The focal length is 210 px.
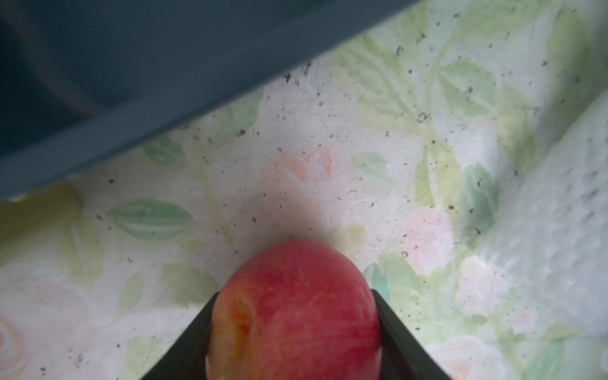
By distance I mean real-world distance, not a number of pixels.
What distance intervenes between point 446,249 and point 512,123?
0.073 meters

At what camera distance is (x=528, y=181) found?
0.122 m

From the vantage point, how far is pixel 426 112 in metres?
0.107

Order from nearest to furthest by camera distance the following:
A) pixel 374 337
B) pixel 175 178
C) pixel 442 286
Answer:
pixel 374 337, pixel 175 178, pixel 442 286

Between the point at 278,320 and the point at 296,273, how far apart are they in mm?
14

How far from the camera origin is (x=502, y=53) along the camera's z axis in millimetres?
106

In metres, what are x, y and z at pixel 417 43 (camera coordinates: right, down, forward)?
(0.057, -0.062, 0.100)

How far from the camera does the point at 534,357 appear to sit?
5.94 inches

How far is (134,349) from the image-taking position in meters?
0.113

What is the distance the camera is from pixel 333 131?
4.07 inches

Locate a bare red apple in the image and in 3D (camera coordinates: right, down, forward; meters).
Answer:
(296, 312), at (0.000, 0.037, 0.066)

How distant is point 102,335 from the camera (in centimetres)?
10.9

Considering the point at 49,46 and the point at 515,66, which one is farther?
the point at 515,66

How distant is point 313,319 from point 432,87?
0.365 feet

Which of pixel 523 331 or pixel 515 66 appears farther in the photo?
pixel 523 331

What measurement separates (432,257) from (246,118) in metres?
0.125

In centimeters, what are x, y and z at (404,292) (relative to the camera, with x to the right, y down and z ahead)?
(6.4, 6.0, 12.6)

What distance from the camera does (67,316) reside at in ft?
0.346
